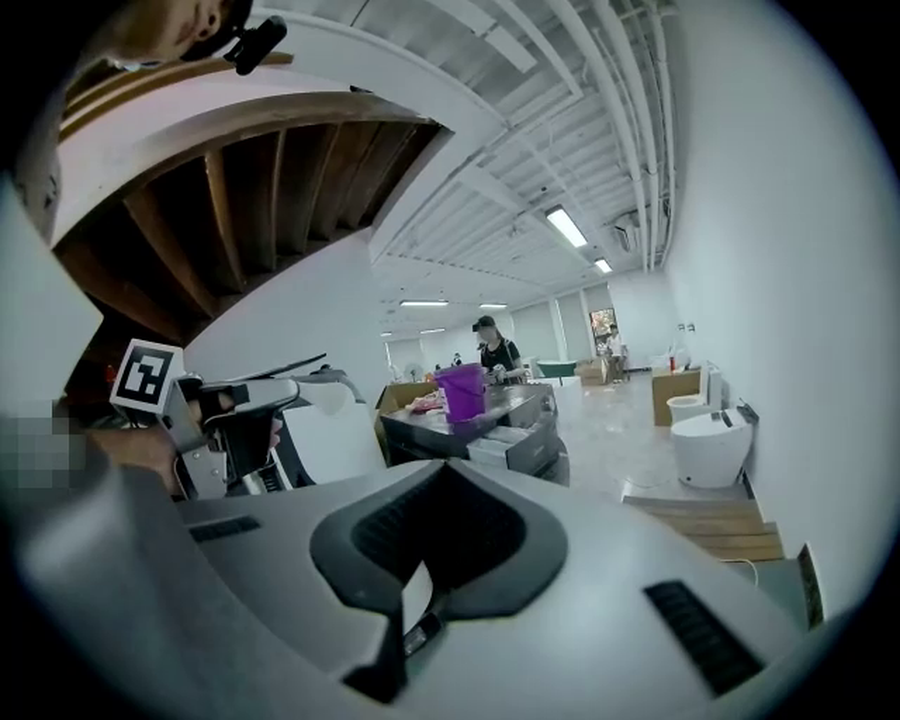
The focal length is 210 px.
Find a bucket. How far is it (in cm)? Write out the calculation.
Pixel: (460, 391)
Edge pixels: (445, 398), (482, 387)
Apparent span = √((482 − 445)² + (398 − 387)²) = 39 px
Physical span ≈ 12.2 cm
Depth = focal length × physical span ÷ apparent span = 210 × 12.2 ÷ 39 = 65.7 cm
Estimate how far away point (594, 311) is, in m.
4.435
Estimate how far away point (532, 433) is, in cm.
44.9
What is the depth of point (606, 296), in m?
4.209
